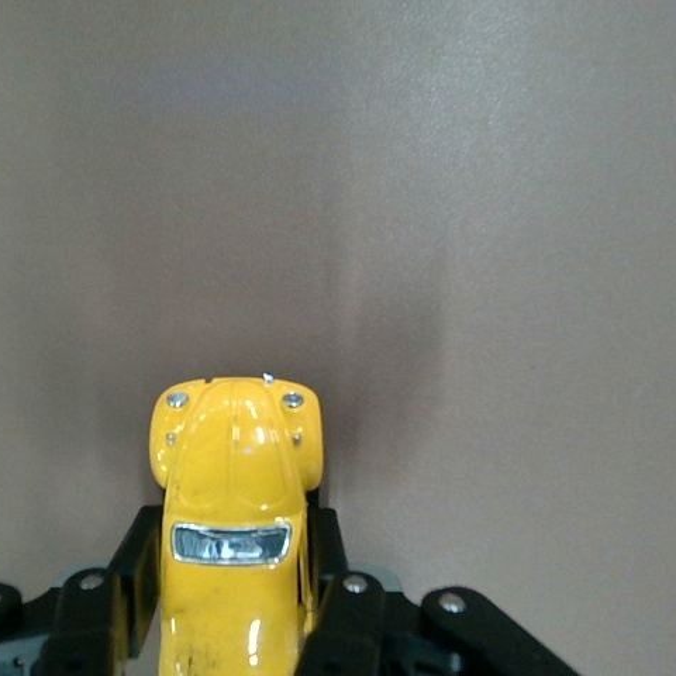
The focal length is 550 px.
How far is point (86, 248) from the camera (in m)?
0.159
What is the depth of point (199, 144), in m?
0.154
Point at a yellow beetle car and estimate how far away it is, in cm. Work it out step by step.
Location: (233, 541)
Edges: (162, 526), (306, 526)
Size in pixels = 306 − 162 = 144 px
True size ≈ 3.5 cm
Depth = focal length × true size / size in pixels = 550 × 3.5 / 144 = 13.4 cm
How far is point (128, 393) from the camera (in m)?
0.162
